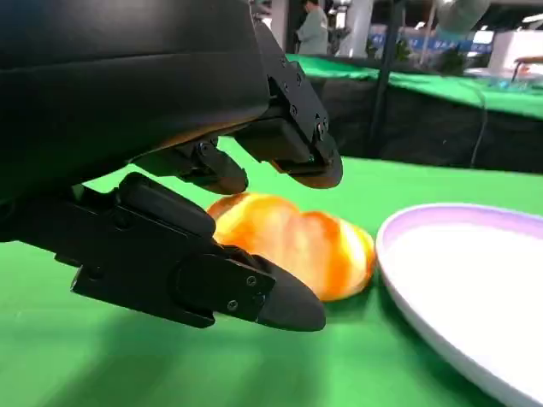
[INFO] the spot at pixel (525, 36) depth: 157 cm
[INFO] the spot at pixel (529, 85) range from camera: 91 cm
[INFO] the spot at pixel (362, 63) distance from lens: 96 cm
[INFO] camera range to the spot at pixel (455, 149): 76 cm
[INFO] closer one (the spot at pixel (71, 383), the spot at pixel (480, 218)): the spot at pixel (71, 383)
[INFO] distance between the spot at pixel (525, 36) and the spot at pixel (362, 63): 120 cm
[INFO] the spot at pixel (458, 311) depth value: 18 cm
